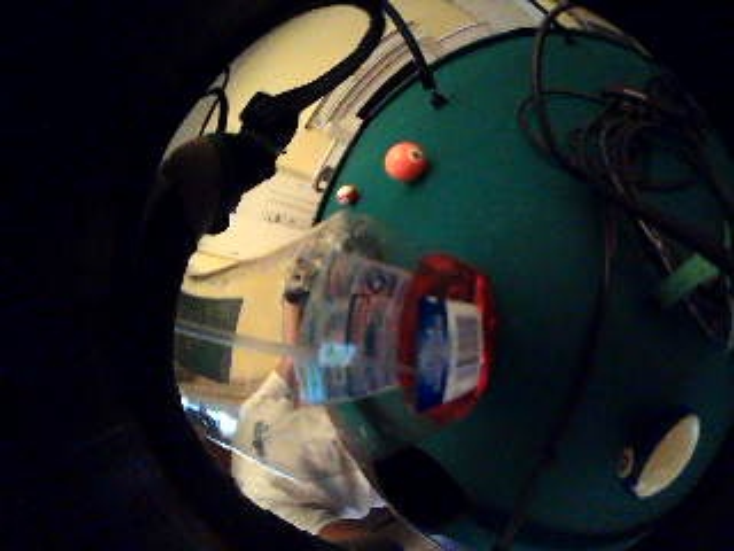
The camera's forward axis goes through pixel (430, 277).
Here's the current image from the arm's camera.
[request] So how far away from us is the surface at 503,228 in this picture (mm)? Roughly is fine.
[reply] 149 mm.
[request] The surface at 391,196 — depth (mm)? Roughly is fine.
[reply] 307 mm.
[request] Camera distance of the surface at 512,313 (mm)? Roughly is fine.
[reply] 131 mm.
